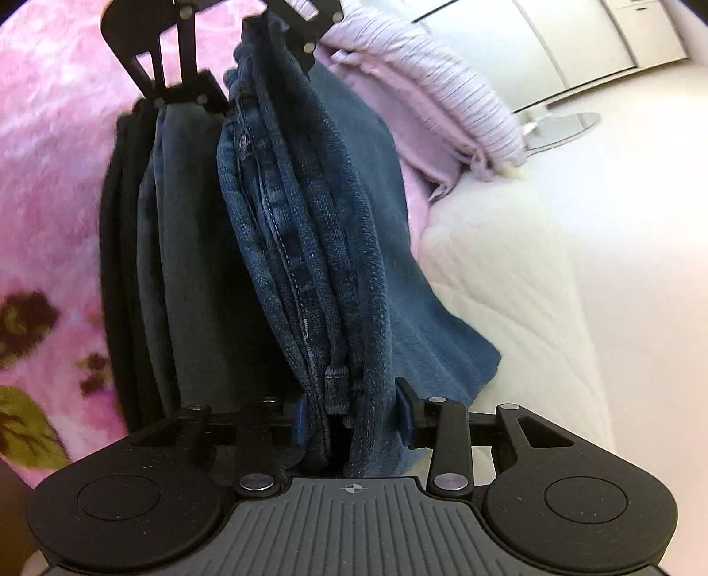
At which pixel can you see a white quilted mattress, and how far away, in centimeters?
(531, 265), 50.7 centimeters

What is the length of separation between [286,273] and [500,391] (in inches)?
12.65

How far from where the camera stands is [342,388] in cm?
11.6

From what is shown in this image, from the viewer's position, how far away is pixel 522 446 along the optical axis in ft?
0.218

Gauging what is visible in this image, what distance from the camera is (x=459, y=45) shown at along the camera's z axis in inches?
51.50

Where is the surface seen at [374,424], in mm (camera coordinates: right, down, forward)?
(11, 39, 113)

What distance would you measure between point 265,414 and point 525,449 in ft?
0.227

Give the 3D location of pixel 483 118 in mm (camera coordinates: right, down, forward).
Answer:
(311, -435, 606)

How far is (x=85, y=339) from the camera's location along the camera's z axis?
0.182 metres

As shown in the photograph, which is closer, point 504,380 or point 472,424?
point 472,424

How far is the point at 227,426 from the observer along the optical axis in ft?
0.283

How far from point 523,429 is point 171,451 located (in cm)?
9.1

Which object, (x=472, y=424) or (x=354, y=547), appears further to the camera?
(x=472, y=424)

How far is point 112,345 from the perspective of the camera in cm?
18.0

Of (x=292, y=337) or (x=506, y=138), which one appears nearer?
(x=292, y=337)

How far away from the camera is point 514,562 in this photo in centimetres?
3.5

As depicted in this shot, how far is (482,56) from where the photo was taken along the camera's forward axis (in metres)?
1.310

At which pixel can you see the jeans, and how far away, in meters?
(309, 247), 0.110 meters

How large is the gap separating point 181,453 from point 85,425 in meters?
0.171
